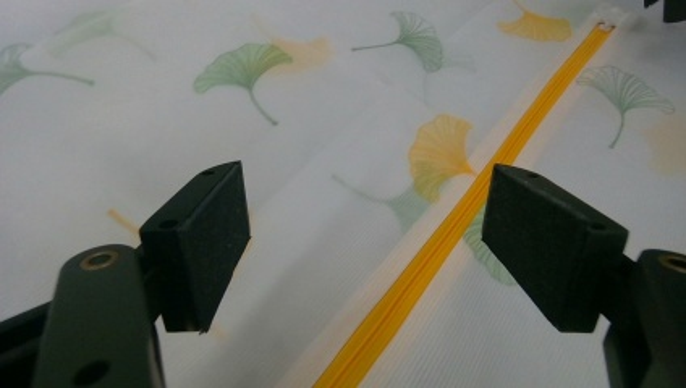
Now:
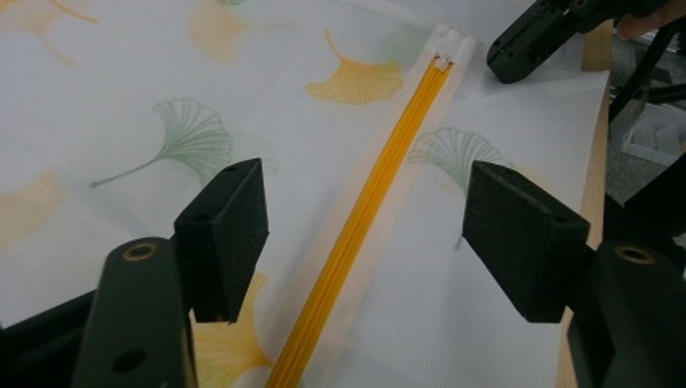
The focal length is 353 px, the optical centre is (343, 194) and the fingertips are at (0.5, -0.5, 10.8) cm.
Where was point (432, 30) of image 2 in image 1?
[597, 5]
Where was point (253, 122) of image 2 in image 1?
[457, 38]
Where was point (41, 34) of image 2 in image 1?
out of view
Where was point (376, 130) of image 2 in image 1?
[551, 59]
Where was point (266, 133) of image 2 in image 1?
[466, 47]
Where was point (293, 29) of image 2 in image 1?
out of view
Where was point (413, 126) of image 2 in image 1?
[579, 64]
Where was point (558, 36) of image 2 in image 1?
out of view
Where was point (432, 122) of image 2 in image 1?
[598, 61]
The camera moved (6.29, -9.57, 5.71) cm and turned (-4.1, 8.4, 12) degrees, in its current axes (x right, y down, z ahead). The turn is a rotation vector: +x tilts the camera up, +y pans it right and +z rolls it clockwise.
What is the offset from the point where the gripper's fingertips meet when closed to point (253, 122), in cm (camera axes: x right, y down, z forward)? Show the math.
Same point in image 1: (457, 38)
Lens distortion: small
Without the rotation = (457, 38) rotated by (4.1, -8.4, -12) degrees = (368, -3)
Disparity in y = -3 - 122 = -125 px
Pixels from centre = -3 - 194 = -197 px
Depth = (focal length × move down - pixels from centre × move ahead) / disparity = (353 × (-9.57) - (-197) × 5.71) / (-125) = (-3378.21 - (-1124.87)) / (-125) = -2253.34 / (-125) = 18.0 cm
Right of the camera = (x - centre x) × depth / focal length = (253 - 343) × 18.0 / 353 = -4.6 cm
Down from the camera = (y - centre y) × depth / focal length = (122 - 194) × 18.0 / 353 = -3.7 cm
From the fingertips = (right, down, depth) - fingertips = (-4.6, -3.7, 18.0) - (0.5, -0.5, 10.8) = (-5.1, -3.2, 7.2) cm
If I closed now, would that point be between the fingertips? no
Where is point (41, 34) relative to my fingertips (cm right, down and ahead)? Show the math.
Same point in image 1: out of view, so can't triangulate
Estimated depth ≈ 18.7 cm
Right of the camera ≈ -16.2 cm
Down from the camera ≈ -8.6 cm
From the fingertips = (right, down, depth) - fingertips = (-16.2, -8.6, 18.7) - (0.5, -0.5, 10.8) = (-16.7, -8.1, 7.9) cm
If I closed now, would that point be between the fingertips? no
